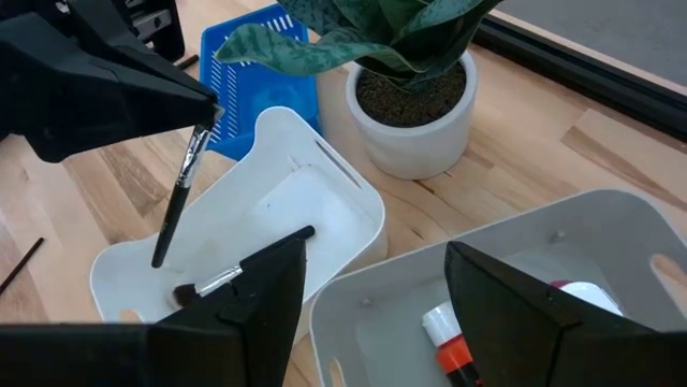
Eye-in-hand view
Q1. Work out where to send the fingers, relative to themselves, to reach the silver ferrule at 201,137.
A1. left: 3.1 inches, then up: 0.9 inches, then forward: 2.6 inches

Q2. Give the horizontal offset in the image from the fingertips to the grey tray at 601,215.
A2. right: 5.6 inches

